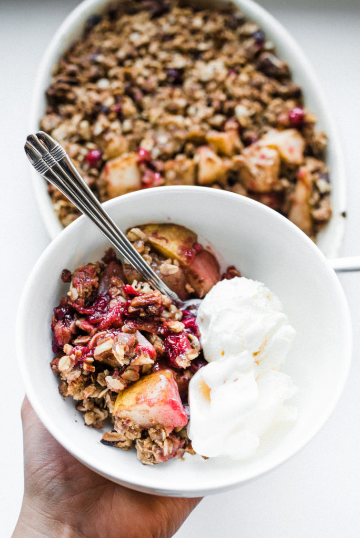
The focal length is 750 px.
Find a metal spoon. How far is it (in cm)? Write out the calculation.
Position in the image: (90, 205)
Opposite edges: (29, 134), (181, 307)
Size in the image = √((181 − 29)² + (307 − 134)²) = 230 px
Physical size ≈ 10.7 cm
Depth = focal length × physical size / size in the image = 750 × 10.7 / 230 = 34.9 cm
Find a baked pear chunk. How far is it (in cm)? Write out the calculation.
Position in the image: (185, 256)
Opposite edges: (151, 224), (210, 288)
Size in the image = √((210 − 151)² + (288 − 224)²) = 87 px
Physical size ≈ 4.4 cm
Depth = focal length × physical size / size in the image = 750 × 4.4 / 87 = 37.9 cm
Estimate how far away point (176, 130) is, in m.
0.481
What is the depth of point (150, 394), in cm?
32.9
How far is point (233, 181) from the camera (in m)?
0.474
